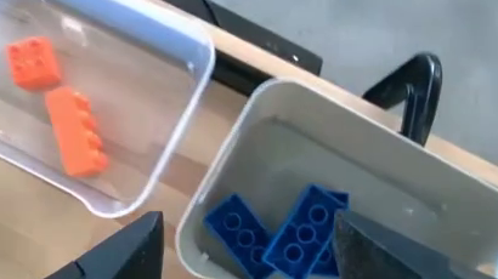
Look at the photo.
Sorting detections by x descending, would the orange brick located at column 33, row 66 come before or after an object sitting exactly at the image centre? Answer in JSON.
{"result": "after"}
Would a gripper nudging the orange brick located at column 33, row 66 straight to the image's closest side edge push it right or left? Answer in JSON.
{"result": "left"}
